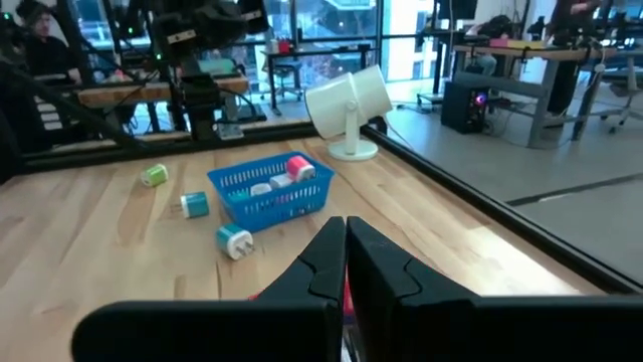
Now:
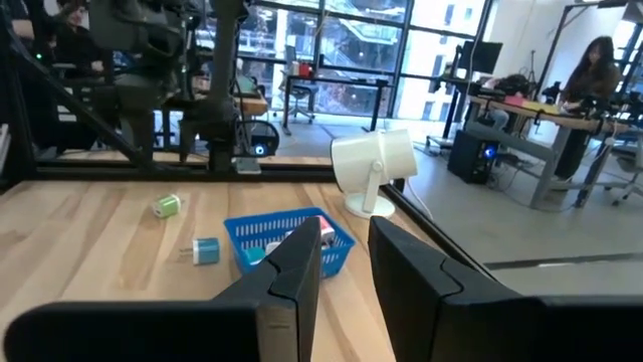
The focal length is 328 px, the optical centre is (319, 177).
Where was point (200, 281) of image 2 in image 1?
[193, 231]
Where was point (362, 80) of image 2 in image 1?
[343, 48]
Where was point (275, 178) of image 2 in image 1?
[259, 139]
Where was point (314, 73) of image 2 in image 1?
[295, 48]
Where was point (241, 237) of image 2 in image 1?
[227, 188]
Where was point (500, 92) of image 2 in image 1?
[484, 36]
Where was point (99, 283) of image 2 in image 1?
[98, 244]
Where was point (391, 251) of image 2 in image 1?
on the gripper
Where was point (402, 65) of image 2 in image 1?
[383, 27]
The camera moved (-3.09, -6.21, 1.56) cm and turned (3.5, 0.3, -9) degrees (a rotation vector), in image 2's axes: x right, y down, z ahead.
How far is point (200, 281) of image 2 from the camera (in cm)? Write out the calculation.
In image 1: (193, 231)
Lens distortion: small
With the camera's turn undone = (193, 231) rotated by (-3.5, -0.3, 9) degrees = (181, 231)
Shift in y = 231 − 281 = -50 px
Pixels from centre = 231 − 177 = 54 px
Depth = (focal length × move down − pixels from centre × move ahead) ÷ shift = (328 × (-6.21) − 54 × 1.56) ÷ (-50) = (-2036.88 − 84.24) ÷ (-50) = -2121.12 ÷ (-50) = 42.4 cm
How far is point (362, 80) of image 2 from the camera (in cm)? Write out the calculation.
In image 1: (343, 48)
Lens distortion: small
With the camera's turn undone = (343, 48) rotated by (-3.5, -0.3, 9) degrees = (359, 76)
Shift in y = 76 − 80 = -4 px, too small to triangulate
Depth ≈ 432.0 cm
